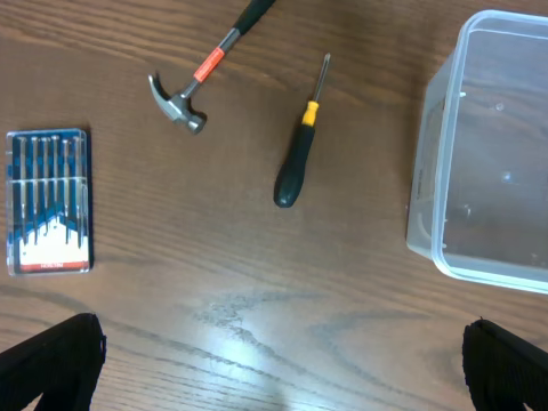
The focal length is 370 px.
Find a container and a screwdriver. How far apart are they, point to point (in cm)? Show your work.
Container: at (529, 204), depth ~ 34.0 cm
Screwdriver: at (290, 178), depth ~ 33.3 cm
Gap in the image plane ~ 22.2 cm
Depth gap = 34.0 - 33.3 = 0.7 cm
Distance = sqrt(gap in the image plane**2 + depth gap**2) = sqrt(22.2**2 + 0.7**2) = 22.2 cm
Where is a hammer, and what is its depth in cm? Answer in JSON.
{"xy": [174, 103], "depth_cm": 34.3}
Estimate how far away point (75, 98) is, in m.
0.349
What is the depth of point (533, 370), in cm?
6.9
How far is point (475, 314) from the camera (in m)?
0.336
